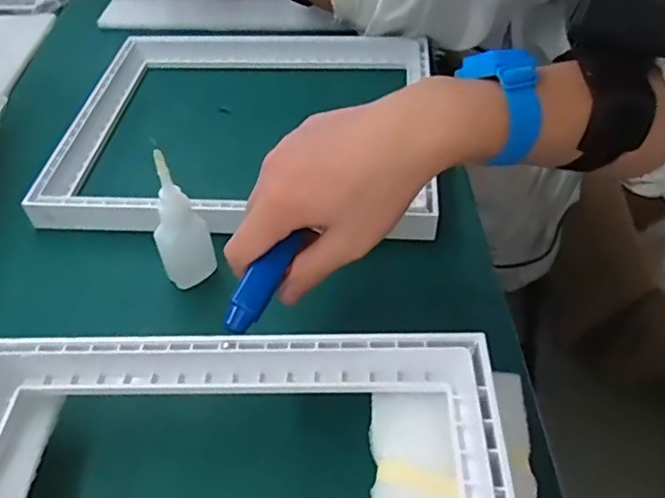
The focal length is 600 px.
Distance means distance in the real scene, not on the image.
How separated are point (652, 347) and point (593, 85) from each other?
0.851m

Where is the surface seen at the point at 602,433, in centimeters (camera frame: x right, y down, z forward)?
(49.8, 34.1, 110.3)

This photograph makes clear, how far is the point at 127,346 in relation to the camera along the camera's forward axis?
0.323m

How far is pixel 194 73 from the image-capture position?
611mm

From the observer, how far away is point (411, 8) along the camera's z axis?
58.2 cm

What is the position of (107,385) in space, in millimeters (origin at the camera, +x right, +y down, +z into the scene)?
(-124, 75, 329)

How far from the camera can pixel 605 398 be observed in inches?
43.39

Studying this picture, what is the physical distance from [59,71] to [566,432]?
1.020 meters

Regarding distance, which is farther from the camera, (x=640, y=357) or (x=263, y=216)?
(x=640, y=357)

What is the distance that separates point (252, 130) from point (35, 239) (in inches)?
8.54

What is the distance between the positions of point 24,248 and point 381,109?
0.320 metres

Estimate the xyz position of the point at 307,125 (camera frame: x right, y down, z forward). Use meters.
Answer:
(-0.015, -0.073, 0.352)

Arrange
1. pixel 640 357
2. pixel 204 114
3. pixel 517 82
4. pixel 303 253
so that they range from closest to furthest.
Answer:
pixel 517 82, pixel 303 253, pixel 204 114, pixel 640 357

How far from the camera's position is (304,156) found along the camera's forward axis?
0.333 metres

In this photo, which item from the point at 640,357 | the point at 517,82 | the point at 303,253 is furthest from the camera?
the point at 640,357

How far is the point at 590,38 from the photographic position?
1.007 ft

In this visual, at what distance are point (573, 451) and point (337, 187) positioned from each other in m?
0.991

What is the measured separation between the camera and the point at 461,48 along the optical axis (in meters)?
0.615

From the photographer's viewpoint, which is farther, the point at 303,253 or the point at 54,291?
the point at 54,291

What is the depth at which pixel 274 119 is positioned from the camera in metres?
0.584

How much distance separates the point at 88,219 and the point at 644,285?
0.851 m

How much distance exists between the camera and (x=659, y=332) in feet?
3.288
